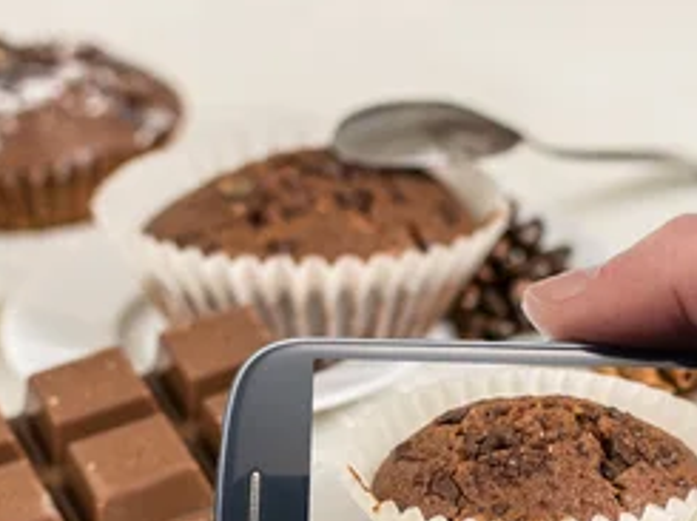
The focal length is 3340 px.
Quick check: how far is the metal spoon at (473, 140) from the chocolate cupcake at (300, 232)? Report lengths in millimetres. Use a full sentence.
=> The segment joining the metal spoon at (473, 140) and the chocolate cupcake at (300, 232) has a length of 65 millimetres.
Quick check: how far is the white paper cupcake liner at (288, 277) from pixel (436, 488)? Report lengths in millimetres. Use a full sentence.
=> The segment joining the white paper cupcake liner at (288, 277) and pixel (436, 488) has a length of 146 millimetres.
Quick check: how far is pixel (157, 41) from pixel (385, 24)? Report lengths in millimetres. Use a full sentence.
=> The segment joining pixel (157, 41) and pixel (385, 24) has a length of 67 millimetres.
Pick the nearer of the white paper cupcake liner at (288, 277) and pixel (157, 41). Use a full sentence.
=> Comparing the white paper cupcake liner at (288, 277) and pixel (157, 41), the smaller distance from the camera belongs to the white paper cupcake liner at (288, 277).
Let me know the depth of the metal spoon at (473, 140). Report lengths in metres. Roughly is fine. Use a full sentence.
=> The camera is separated from the metal spoon at (473, 140) by 0.84 metres.
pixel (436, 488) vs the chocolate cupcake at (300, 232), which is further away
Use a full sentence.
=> Between pixel (436, 488) and the chocolate cupcake at (300, 232), the greater distance from the camera belongs to the chocolate cupcake at (300, 232).
